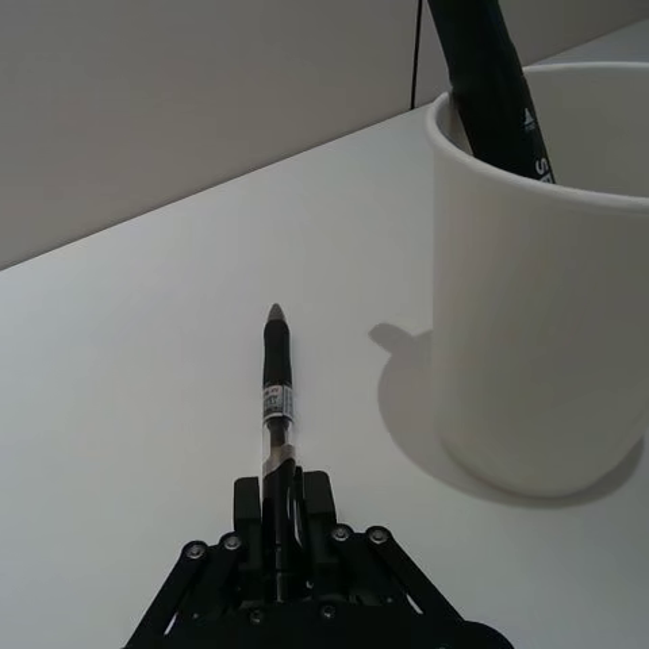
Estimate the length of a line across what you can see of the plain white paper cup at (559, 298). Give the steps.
Actual size ≈ 13.6 cm
Edge pixels: (559, 65), (559, 495)
Apparent size = 495 − 65 = 430 px
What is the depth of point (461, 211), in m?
0.127
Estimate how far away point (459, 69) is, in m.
0.143
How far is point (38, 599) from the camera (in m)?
0.177
